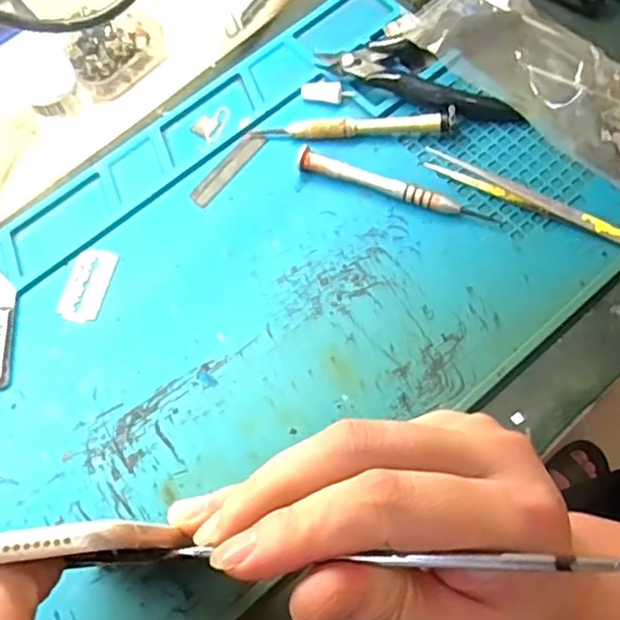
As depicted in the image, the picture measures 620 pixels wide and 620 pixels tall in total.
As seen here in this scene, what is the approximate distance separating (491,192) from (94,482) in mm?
256

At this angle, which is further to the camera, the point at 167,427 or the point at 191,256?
the point at 191,256

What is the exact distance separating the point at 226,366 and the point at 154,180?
0.408 ft

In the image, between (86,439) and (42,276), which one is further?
(42,276)

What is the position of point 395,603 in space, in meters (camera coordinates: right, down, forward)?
(0.023, 0.079, 0.162)

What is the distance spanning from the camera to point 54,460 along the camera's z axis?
31.6 centimetres

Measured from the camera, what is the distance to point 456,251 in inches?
13.45

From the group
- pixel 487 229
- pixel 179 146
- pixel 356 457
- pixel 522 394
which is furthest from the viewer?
pixel 179 146

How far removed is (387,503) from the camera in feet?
0.51

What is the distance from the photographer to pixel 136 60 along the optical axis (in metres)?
0.42

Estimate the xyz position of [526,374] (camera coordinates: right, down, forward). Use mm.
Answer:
(109, 32, 311)

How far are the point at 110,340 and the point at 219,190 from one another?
104 millimetres

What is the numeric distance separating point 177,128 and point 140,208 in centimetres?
5.5

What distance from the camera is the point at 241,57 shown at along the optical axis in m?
0.42

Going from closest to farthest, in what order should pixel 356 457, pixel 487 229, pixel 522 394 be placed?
pixel 356 457
pixel 522 394
pixel 487 229

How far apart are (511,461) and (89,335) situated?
24.5cm

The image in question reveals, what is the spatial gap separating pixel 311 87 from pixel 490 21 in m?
0.11

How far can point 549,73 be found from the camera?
0.38 m

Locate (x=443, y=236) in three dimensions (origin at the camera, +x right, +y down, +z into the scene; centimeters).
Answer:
(7.3, -3.8, 34.7)

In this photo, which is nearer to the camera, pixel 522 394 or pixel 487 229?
pixel 522 394

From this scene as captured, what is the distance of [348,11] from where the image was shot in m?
0.42

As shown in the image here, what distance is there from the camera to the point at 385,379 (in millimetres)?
315

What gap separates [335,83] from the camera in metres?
0.39
